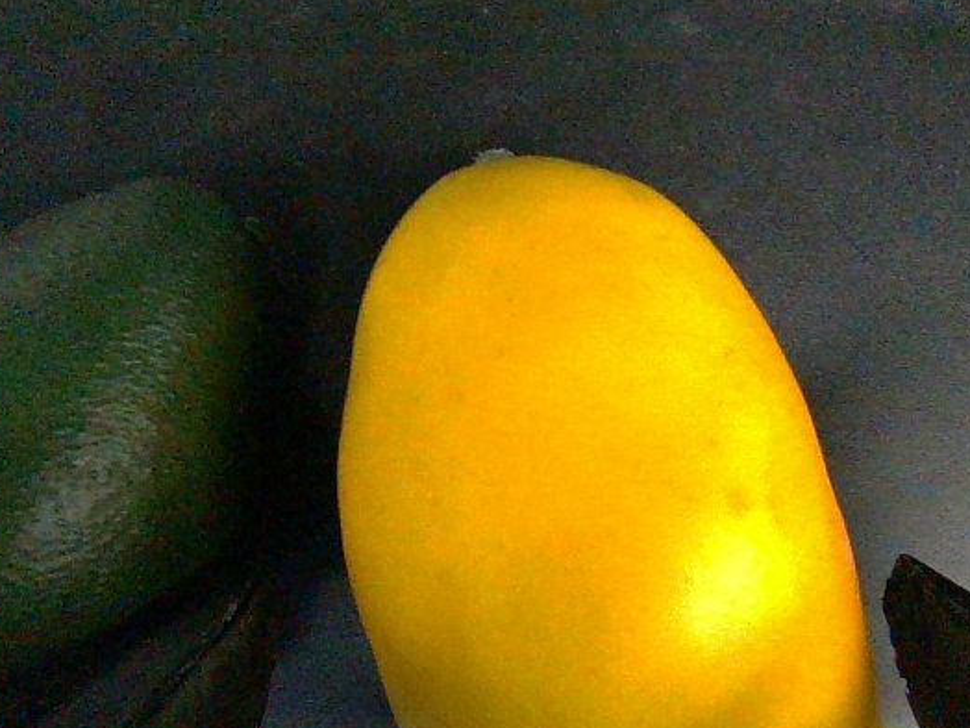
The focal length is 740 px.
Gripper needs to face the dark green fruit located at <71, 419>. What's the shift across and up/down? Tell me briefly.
It needs 5.9 cm to the left and 2.5 cm up.
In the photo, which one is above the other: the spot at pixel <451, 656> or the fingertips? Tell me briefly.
In the photo, the fingertips are above the spot at pixel <451, 656>.
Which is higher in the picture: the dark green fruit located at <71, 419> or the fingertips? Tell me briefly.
The dark green fruit located at <71, 419> is higher in the picture.
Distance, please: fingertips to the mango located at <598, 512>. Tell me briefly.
3.5 cm.
